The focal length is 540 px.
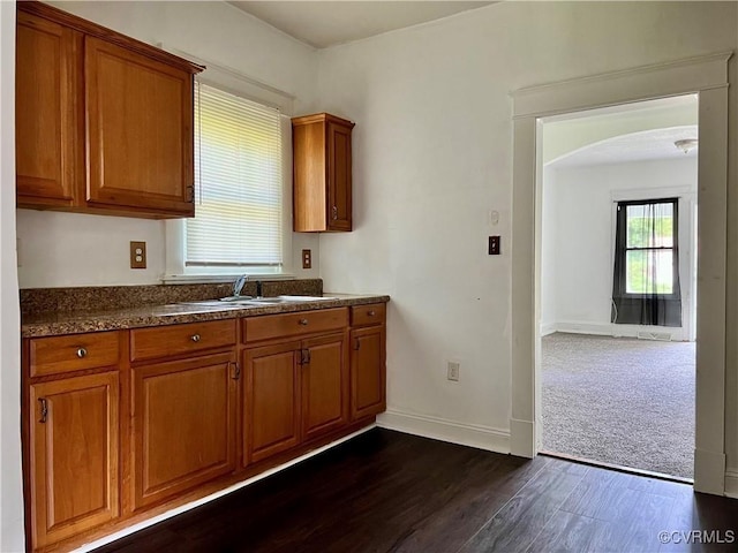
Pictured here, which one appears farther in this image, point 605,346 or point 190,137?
point 605,346

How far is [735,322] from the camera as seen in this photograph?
102 inches

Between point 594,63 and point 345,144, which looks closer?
point 594,63

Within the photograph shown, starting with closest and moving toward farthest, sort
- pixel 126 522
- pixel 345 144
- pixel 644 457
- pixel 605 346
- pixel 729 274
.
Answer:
1. pixel 126 522
2. pixel 729 274
3. pixel 644 457
4. pixel 345 144
5. pixel 605 346

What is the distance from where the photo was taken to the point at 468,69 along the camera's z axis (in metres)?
3.35

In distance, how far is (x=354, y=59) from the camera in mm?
3820

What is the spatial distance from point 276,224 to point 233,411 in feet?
4.78

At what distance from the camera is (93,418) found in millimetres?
2045

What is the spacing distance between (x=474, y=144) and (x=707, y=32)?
1270 mm

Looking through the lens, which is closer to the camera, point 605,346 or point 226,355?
point 226,355

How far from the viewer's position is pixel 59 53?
2158 mm

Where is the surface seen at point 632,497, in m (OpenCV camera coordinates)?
(1.26, 1.06, 2.60)

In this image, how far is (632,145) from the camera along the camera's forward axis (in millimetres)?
6812

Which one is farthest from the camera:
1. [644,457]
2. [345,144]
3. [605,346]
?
[605,346]

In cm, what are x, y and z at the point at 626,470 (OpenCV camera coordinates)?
(138, 104, 290)

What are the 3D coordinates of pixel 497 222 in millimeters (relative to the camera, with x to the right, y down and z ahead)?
(769, -321, 3248)

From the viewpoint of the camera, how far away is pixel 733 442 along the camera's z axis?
103 inches

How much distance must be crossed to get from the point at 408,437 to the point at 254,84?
2.48 meters

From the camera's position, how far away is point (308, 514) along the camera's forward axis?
242cm

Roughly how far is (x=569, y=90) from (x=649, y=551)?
2277 millimetres

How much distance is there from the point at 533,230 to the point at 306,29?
2005 millimetres

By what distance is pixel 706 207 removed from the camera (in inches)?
104

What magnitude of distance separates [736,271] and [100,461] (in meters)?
2.92
